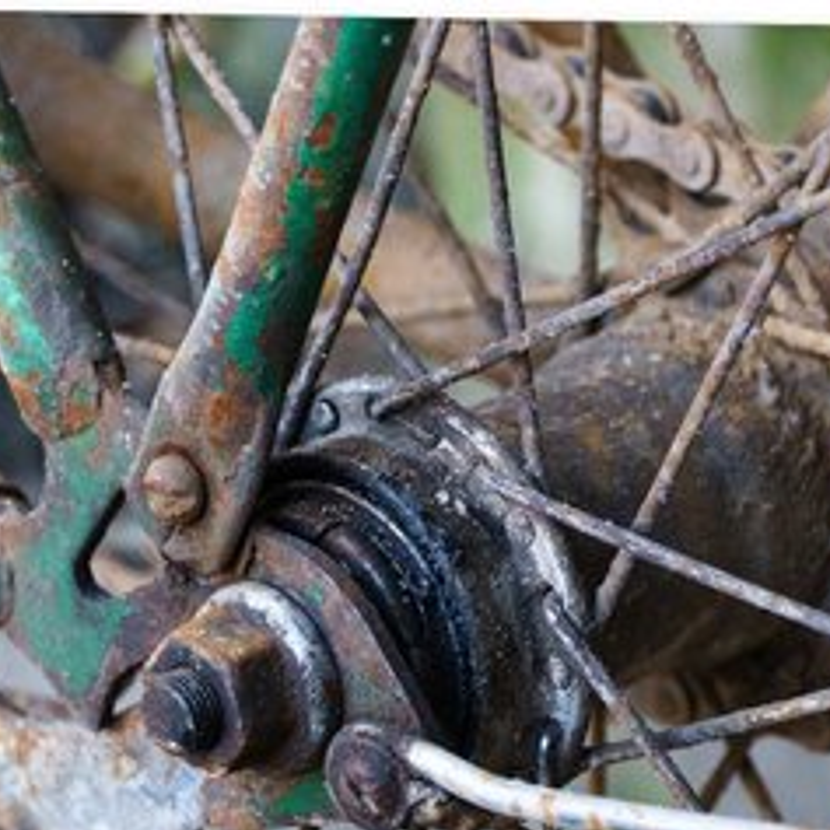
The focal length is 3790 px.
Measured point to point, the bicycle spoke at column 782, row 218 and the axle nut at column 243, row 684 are 3.9 in apart.
